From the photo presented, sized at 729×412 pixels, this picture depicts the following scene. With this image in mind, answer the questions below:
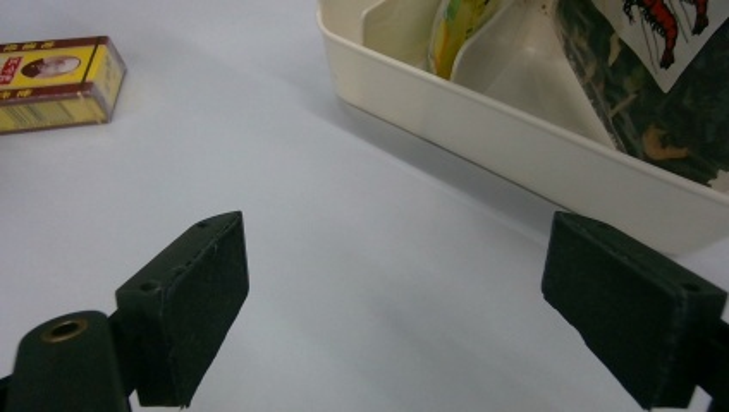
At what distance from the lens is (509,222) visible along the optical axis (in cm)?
18.5

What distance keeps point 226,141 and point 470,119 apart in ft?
0.454

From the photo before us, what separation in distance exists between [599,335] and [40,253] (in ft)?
0.742

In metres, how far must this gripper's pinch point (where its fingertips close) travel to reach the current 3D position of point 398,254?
0.065

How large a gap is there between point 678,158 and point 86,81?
0.301 m

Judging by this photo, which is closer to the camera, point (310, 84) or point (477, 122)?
point (477, 122)

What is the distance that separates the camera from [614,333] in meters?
0.074

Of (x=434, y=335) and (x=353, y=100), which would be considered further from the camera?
(x=353, y=100)

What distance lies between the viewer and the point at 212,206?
0.192 metres

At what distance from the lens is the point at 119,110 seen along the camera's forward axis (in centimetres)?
23.7

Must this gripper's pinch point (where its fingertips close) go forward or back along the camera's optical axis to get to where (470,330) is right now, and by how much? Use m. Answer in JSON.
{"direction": "forward", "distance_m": 0.042}

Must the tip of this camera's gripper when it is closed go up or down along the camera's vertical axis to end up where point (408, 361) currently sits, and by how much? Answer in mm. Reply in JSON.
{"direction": "down", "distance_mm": 55}

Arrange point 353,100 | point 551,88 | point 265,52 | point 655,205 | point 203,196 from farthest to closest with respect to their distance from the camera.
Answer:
point 265,52, point 551,88, point 353,100, point 203,196, point 655,205

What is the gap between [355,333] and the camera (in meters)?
0.154

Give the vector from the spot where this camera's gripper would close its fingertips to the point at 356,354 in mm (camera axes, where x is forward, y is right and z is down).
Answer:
(37, -11, 53)

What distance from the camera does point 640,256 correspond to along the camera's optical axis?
72 millimetres

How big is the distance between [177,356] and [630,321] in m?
0.083

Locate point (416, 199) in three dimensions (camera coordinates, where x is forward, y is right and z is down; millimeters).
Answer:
(194, 28, -3)

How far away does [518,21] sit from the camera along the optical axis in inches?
9.13

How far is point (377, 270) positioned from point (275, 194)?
68 millimetres

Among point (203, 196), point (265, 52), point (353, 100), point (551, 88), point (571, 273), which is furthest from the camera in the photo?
point (265, 52)

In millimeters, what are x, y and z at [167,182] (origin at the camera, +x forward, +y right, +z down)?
(202, -106, -12)

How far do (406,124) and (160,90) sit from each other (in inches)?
6.60

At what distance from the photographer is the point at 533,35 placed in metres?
0.257

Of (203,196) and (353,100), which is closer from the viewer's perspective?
(203,196)

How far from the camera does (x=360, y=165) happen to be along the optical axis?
20.8 cm

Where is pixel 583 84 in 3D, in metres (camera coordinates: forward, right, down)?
(0.197, 0.117, -0.064)
